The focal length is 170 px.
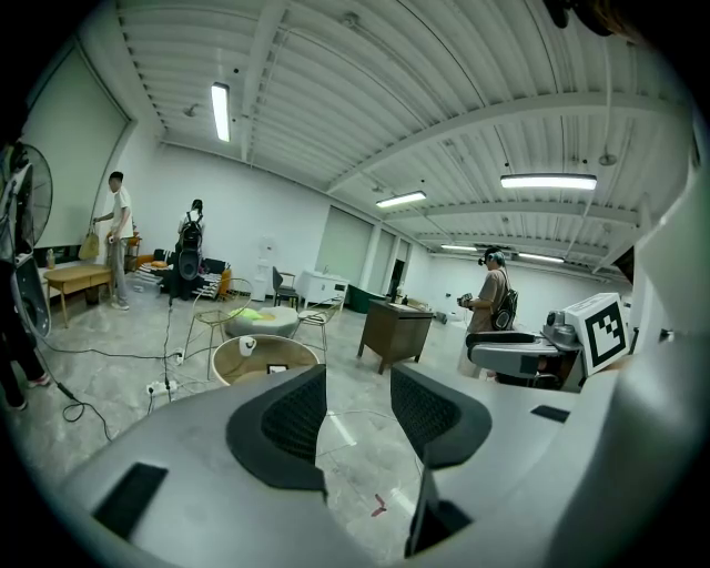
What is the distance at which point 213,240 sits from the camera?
250.9 cm

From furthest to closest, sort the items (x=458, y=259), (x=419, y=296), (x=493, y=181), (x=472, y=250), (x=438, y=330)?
(x=419, y=296), (x=458, y=259), (x=472, y=250), (x=438, y=330), (x=493, y=181)

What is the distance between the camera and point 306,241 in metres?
3.615

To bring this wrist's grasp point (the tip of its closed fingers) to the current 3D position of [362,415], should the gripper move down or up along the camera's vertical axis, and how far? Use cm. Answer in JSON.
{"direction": "down", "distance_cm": 89.8}

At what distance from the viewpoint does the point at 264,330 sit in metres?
1.492

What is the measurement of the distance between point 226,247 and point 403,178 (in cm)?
349.2

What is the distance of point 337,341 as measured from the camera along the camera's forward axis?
2.250 m

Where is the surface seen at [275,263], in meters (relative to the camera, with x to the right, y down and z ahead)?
(-1.744, -0.426, 3.314)

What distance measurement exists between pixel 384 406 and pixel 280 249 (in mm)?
3323

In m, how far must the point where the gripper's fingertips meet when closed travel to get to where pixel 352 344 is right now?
2.311

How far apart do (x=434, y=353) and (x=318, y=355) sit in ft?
6.088

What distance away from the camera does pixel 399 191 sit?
304.4 cm

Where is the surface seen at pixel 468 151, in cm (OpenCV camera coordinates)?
(134.3, -161.0, 149.1)

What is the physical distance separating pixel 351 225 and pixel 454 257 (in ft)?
11.986

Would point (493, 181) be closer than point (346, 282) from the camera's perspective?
Yes

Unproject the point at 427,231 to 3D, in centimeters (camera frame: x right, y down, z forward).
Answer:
(216.9, -163.5, 487.3)

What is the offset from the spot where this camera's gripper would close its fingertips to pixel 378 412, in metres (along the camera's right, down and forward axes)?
(0.150, 0.927, 0.974)

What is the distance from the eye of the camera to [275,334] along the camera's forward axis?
5.135ft

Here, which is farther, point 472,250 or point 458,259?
point 458,259

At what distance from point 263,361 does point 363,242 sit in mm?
4104

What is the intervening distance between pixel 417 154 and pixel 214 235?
144.23 inches

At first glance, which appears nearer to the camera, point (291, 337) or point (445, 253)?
point (291, 337)

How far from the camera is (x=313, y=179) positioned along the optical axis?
3213 mm

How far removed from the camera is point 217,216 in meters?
2.465

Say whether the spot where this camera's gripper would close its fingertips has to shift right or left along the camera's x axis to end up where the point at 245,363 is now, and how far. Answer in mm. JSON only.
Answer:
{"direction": "left", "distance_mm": 746}

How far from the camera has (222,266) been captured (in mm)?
2642

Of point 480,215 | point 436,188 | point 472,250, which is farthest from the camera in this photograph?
point 472,250
